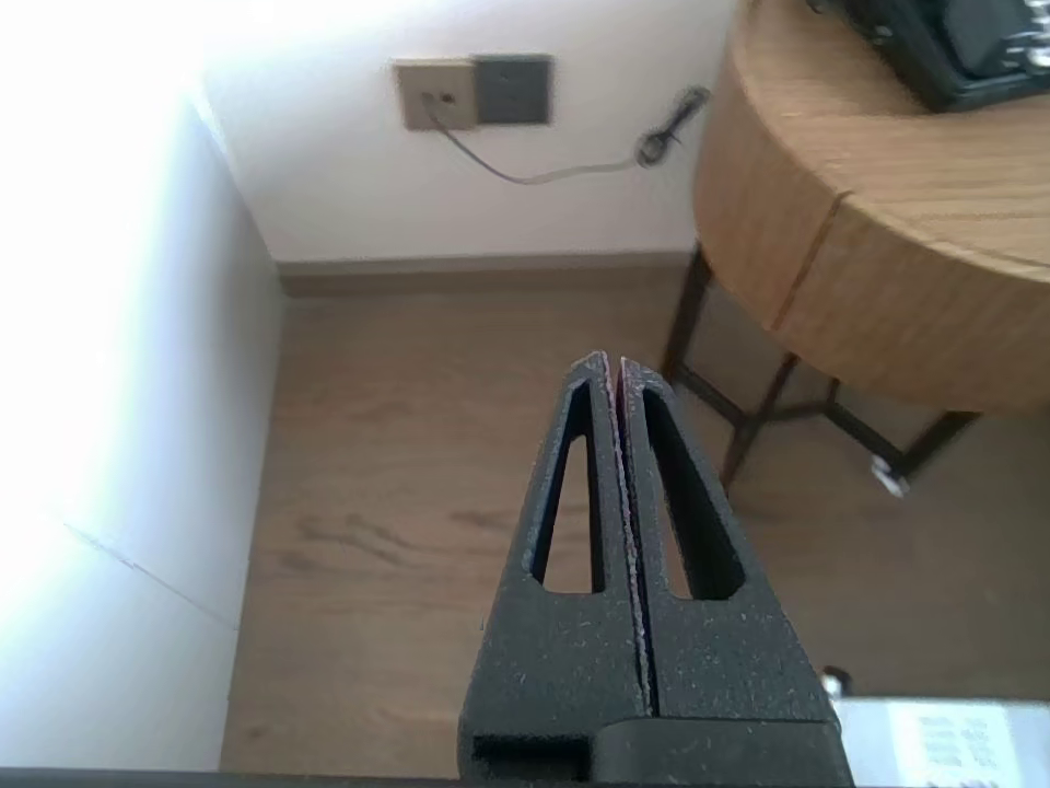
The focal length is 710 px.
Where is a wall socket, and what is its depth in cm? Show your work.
Pixel: (439, 78)
Edge pixels: (399, 95), (474, 92)
Apparent size = sqrt((474 - 399)^2 + (95 - 92)^2) = 75 px
Actual size: about 8.7 cm
Depth = focal length * actual size / apparent size = 710 * 8.7 / 75 = 82.4 cm
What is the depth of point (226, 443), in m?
0.860
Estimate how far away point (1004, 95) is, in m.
0.477
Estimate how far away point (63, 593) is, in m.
0.549
